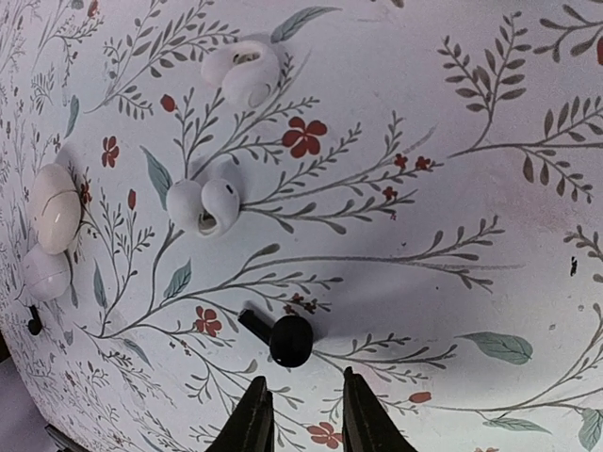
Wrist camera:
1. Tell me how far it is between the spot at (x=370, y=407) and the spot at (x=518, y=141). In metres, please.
It's about 0.082 metres.
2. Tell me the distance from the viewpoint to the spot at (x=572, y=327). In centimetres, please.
About 7.5 centimetres from the camera.
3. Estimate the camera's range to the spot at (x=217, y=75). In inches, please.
Its depth is about 3.8 inches.
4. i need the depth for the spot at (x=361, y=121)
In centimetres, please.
The spot at (x=361, y=121) sits about 9.1 centimetres away.
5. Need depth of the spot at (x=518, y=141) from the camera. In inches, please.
Maybe 2.9 inches.
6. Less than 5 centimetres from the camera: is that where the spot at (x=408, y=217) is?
No
